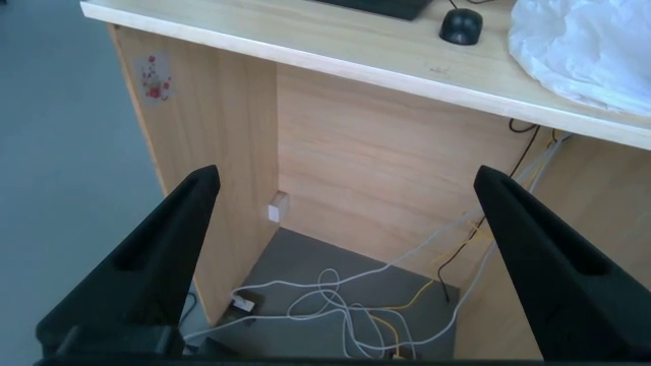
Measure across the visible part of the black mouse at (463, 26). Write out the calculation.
Real span ≈ 5.0 cm
Endpoints: (442, 21), (480, 31)
Span in pixels = √((480 − 442)² + (31 − 21)²) = 39 px
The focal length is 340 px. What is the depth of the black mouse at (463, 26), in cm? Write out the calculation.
Distance = focal length × real span ÷ span in pixels = 340 × 5.0 ÷ 39 = 43.6 cm
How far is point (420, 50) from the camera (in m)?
0.393
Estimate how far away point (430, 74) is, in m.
0.348
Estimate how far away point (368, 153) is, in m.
0.972
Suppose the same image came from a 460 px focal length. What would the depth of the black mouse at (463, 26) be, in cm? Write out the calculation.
Distance = focal length × real span ÷ span in pixels = 460 × 5.0 ÷ 39 = 59.0 cm
